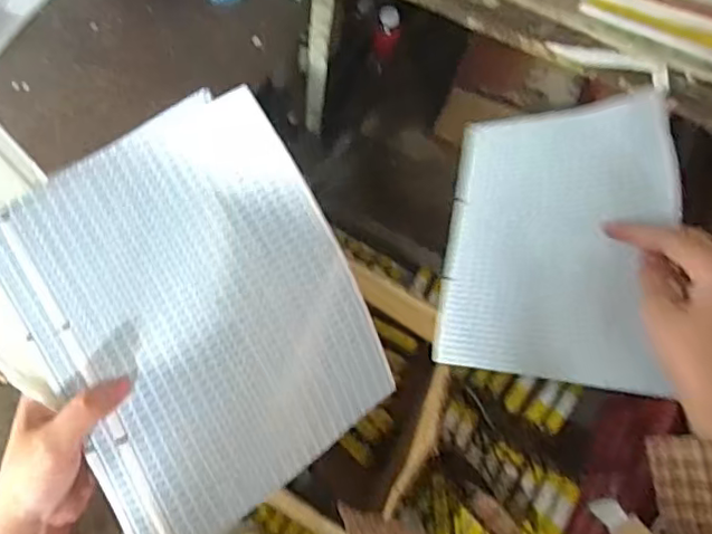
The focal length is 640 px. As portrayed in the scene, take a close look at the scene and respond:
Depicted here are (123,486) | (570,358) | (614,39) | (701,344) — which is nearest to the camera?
(123,486)

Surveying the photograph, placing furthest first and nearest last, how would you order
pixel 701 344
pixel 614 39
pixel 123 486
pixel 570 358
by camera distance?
1. pixel 614 39
2. pixel 570 358
3. pixel 701 344
4. pixel 123 486

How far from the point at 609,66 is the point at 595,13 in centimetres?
5.9

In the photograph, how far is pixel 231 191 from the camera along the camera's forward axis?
35.4cm

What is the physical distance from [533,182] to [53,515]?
0.399 m

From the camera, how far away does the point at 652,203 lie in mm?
463

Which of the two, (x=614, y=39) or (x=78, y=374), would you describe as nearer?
(x=78, y=374)

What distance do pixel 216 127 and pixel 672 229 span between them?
300mm

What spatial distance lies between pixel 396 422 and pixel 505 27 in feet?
2.347

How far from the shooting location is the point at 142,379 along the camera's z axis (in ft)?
1.123

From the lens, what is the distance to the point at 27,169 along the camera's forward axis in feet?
1.067

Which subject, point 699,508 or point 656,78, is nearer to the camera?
point 699,508

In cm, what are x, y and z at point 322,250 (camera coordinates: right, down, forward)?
(-2.1, -1.0, 36.6)

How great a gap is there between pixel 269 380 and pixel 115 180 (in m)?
0.141

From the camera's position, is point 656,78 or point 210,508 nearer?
point 210,508

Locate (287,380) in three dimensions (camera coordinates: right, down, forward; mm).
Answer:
(-41, 62, 366)

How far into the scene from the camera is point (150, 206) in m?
0.344

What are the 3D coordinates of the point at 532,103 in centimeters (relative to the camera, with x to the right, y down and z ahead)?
(37.9, -36.9, 147.2)

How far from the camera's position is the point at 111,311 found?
340 mm

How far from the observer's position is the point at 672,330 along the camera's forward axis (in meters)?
0.407

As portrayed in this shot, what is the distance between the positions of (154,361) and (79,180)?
108mm

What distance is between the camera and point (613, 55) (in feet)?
2.388

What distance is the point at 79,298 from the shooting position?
1.099 ft
